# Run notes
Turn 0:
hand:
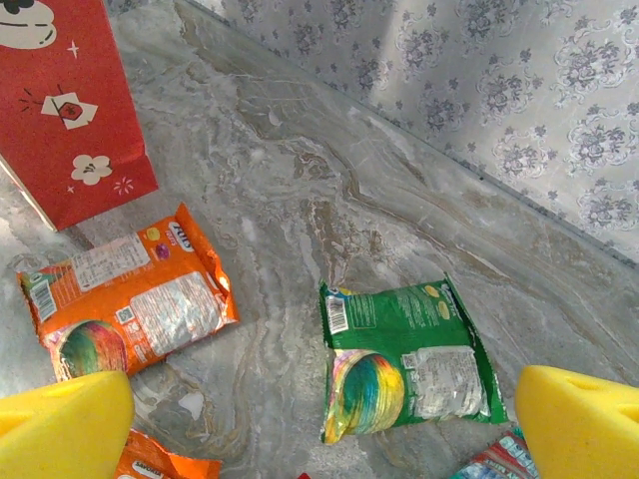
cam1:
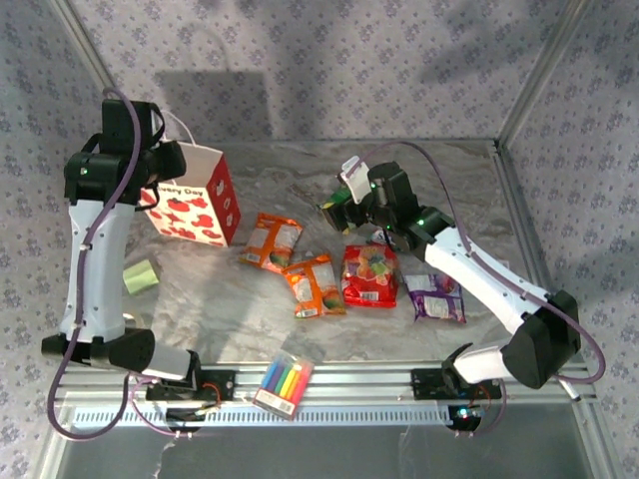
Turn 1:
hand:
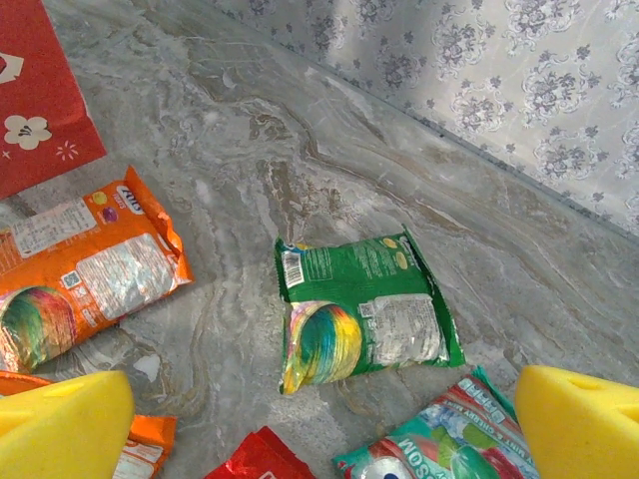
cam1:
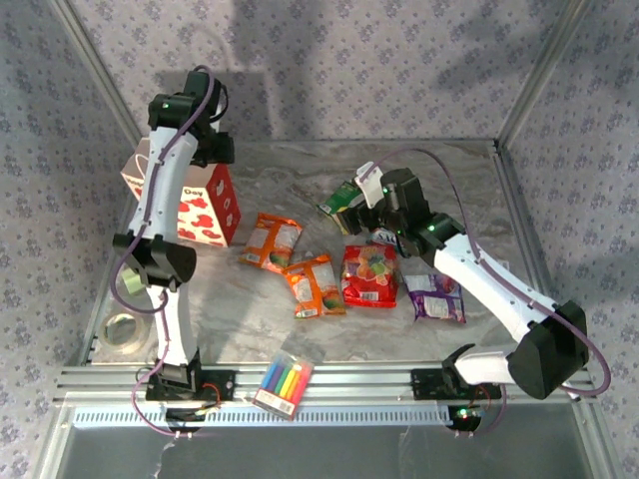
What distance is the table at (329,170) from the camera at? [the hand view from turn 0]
47.9 centimeters.
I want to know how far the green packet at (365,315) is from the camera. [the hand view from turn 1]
31.1 centimeters.
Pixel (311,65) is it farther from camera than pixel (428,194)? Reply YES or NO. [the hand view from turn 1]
YES.
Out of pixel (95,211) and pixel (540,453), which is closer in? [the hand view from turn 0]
Pixel (540,453).
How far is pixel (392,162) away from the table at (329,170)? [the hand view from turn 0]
8.6 centimeters.
